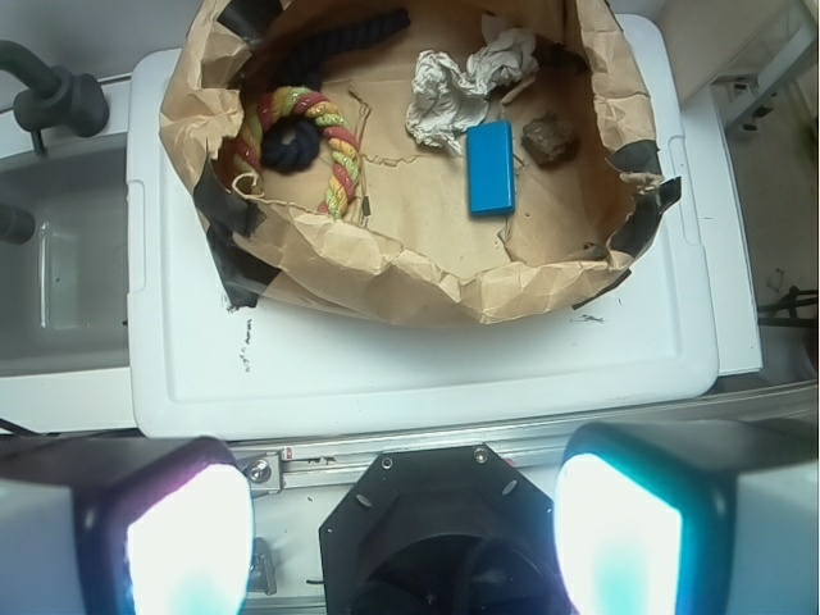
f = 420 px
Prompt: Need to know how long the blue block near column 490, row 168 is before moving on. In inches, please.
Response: 2.5in

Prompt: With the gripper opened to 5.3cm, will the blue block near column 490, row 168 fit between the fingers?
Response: Yes

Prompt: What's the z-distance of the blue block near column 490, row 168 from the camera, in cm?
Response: 28.1cm

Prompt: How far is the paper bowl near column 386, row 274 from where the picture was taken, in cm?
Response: 18.9cm

